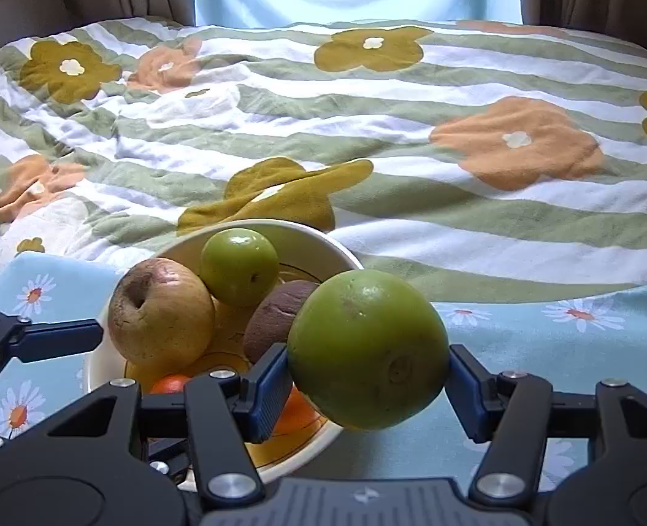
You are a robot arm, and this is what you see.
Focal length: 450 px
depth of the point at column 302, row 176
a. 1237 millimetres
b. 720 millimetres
b.
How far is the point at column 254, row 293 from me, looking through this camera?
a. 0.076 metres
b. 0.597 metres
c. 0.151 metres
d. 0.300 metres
d.
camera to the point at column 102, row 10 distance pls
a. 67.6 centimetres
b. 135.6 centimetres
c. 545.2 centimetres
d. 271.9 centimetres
b.
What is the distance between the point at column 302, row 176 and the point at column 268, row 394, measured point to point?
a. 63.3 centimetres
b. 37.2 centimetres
a.
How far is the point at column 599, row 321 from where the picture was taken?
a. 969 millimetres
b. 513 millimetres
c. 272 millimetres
c.
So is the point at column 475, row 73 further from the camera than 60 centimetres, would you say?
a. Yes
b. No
a.
